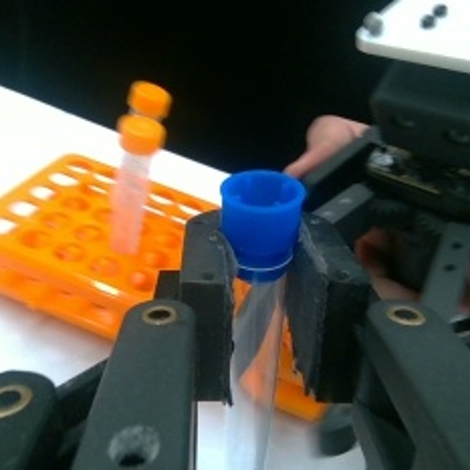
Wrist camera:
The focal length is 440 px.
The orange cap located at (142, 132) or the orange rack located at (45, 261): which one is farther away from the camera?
The orange rack is farther.
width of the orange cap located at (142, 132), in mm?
Close to 21 millimetres.
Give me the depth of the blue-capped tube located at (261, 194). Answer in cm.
Maybe 10.8 centimetres.
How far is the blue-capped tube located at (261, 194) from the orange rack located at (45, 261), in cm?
Close to 17.1 centimetres.
